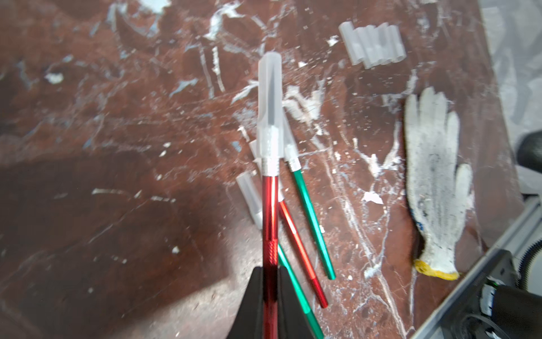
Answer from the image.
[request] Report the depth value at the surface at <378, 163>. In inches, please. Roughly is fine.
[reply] It's roughly 8 in from the lens.
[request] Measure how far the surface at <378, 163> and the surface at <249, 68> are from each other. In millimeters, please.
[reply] It's about 164 mm.
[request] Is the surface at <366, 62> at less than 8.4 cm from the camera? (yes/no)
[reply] No.
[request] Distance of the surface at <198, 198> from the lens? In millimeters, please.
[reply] I'd estimate 131 mm.
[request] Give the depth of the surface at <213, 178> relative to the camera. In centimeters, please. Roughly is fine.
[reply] Estimated at 14 cm.
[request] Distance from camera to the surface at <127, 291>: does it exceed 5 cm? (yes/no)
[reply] Yes.
